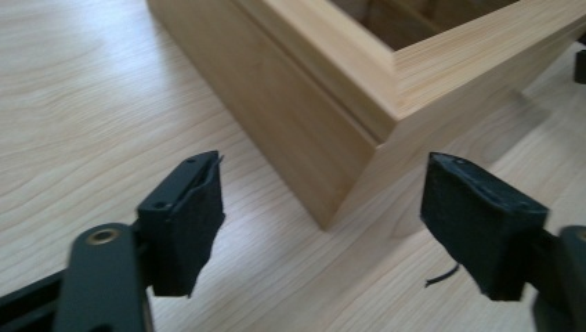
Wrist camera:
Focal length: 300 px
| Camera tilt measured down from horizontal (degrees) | 56° |
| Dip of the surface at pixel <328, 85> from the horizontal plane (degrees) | 89° |
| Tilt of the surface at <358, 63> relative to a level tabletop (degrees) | 1° |
